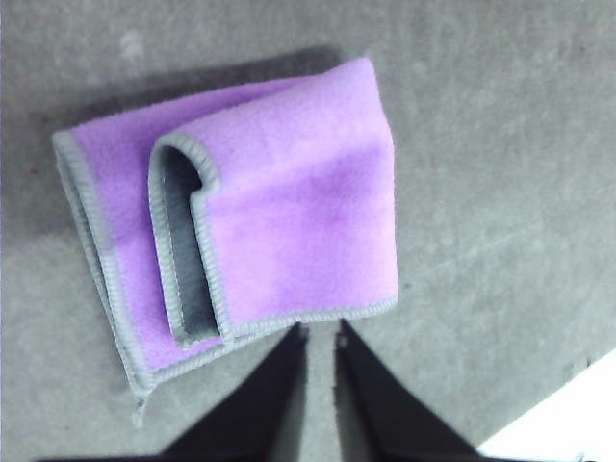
### how far is it the spot at pixel <221, 25> to the spot at pixel <487, 260>
Report lengths in metres. Just the number.
0.212

### what is distance of the spot at pixel <100, 206> to the camera
Report lengths in metres. Just the number.
0.153

### Can you estimate how far the spot at pixel <305, 386> is from the spot at pixel <153, 372>? Report lengths in metres. Just the number.
0.101

### closest to cam between the spot at pixel <221, 25> and the spot at pixel <287, 394>?
spot at pixel <287, 394>

